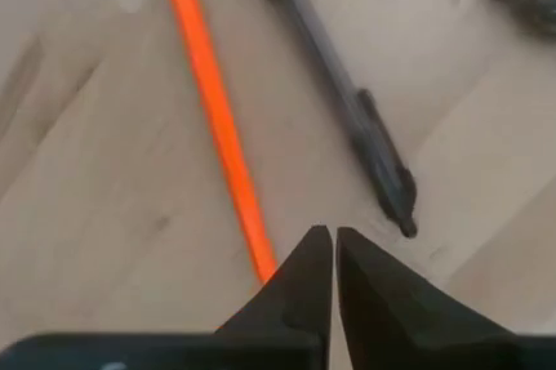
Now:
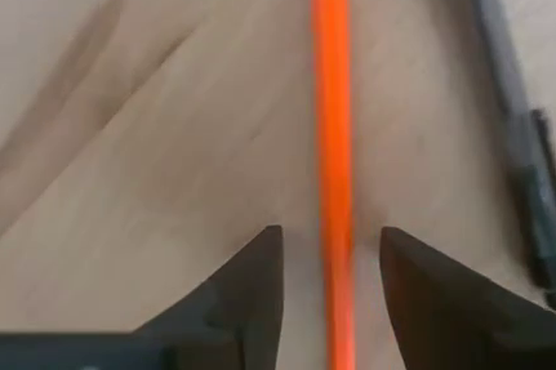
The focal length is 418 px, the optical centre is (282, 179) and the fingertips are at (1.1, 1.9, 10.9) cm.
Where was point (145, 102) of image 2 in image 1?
[72, 118]
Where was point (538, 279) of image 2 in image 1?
[389, 213]
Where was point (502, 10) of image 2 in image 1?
[323, 23]
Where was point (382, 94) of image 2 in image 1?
[252, 94]
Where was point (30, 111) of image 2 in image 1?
out of view
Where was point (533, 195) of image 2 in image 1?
[373, 153]
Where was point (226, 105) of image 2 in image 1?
[135, 114]
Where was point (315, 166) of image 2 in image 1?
[213, 151]
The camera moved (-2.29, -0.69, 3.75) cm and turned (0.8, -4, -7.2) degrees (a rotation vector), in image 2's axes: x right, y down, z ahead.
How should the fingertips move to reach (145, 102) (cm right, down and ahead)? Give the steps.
In image 1: (72, 118)
Lens distortion: small
Without the rotation = (72, 118) rotated by (-0.8, 4, 7.2) degrees = (116, 103)
Parallax in x = 116 - 145 = -29 px
Pixels from centre = 116 - 282 = -166 px
Depth = (focal length * move right - pixels from centre * move ahead) / parallax = (418 * (-2.29) - (-166) * 3.75) / (-29) = (-957.22 - (-622.5)) / (-29) = -334.72 / (-29) = 11.5 cm
Right of the camera = (x - centre x) * depth / focal length = (145 - 282) * 11.5 / 418 = -3.8 cm
Down from the camera = (y - centre y) * depth / focal length = (102 - 179) * 11.5 / 418 = -2.1 cm
Offset = (right, down, depth) - fingertips = (-3.8, -2.1, 11.5) - (1.1, 1.9, 10.9) = (-4.9, -4.0, 0.6) cm
Between the fingers? no
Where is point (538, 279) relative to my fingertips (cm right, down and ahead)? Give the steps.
In image 1: (389, 213)
Lens distortion: small
Without the rotation = (389, 213) rotated by (-0.8, 4, 7.2) degrees = (415, 235)
Parallax in x = 415 - 538 = -123 px
Pixels from centre = 415 - 282 = 133 px
Depth = (focal length * move right - pixels from centre * move ahead) / parallax = (418 * (-2.29) - 133 * 3.75) / (-123) = (-957.22 - 498.75) / (-123) = -1455.97 / (-123) = 11.8 cm
Right of the camera = (x - centre x) * depth / focal length = (538 - 282) * 11.8 / 418 = 7.2 cm
Down from the camera = (y - centre y) * depth / focal length = (279 - 179) * 11.8 / 418 = 2.8 cm
Offset = (right, down, depth) - fingertips = (7.2, 2.8, 11.8) - (1.1, 1.9, 10.9) = (6.1, 0.9, 0.9) cm
Between the fingers? no
